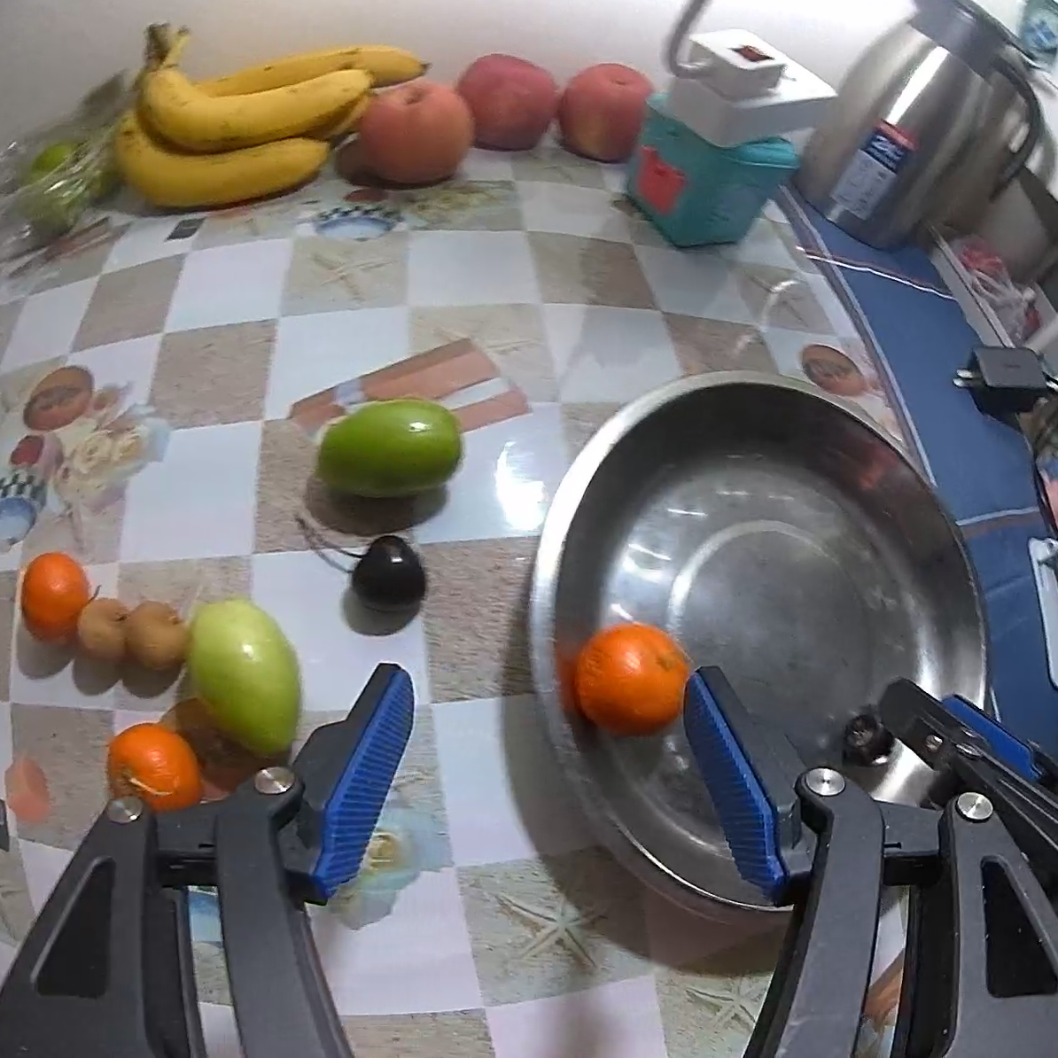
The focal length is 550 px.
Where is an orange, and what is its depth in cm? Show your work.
Position in the image: (629, 680)
Endpoints: (616, 735), (640, 623)
Size in the image = sqrt((640 - 616)^2 + (735 - 623)^2) = 115 px
True size ≈ 3.8 cm
Distance from the camera = focal length * true size / size in the image = 550 * 3.8 / 115 = 18.2 cm
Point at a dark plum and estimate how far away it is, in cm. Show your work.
Position in the image: (388, 585)
Endpoints: (363, 604), (416, 551)
Size in the image = sqrt((416 - 363)^2 + (604 - 551)^2) = 75 px
True size ≈ 2.7 cm
Distance from the camera = focal length * true size / size in the image = 550 * 2.7 / 75 = 19.8 cm
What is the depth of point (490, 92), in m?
0.274
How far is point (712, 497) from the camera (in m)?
0.238
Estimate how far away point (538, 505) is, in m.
0.221
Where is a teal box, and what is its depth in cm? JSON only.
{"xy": [707, 173], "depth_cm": 24.9}
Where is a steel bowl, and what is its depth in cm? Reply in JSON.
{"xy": [924, 509], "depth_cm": 23.2}
